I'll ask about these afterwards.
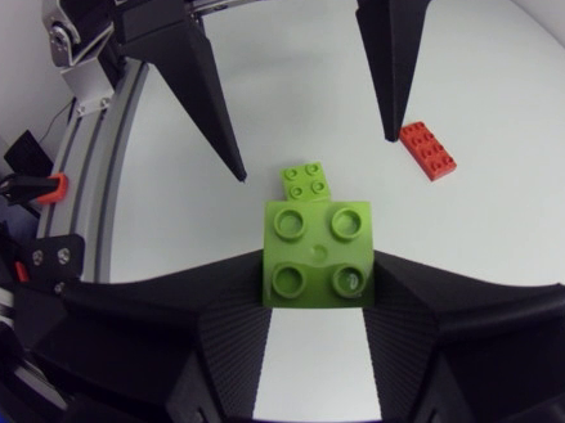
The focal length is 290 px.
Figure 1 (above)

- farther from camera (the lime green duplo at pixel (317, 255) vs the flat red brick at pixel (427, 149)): the flat red brick
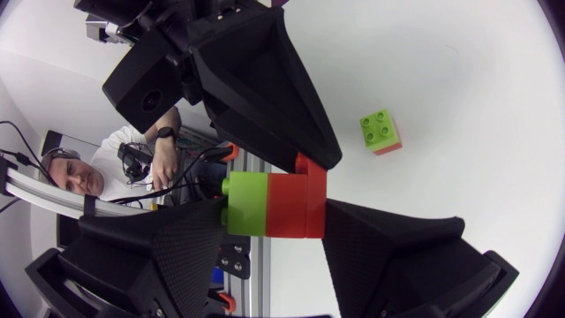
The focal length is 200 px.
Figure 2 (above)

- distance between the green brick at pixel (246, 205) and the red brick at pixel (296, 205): 3 cm
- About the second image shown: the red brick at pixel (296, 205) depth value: 11 cm
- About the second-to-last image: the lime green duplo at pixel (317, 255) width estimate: 3 cm
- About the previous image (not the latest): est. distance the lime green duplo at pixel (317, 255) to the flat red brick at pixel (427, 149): 22 cm
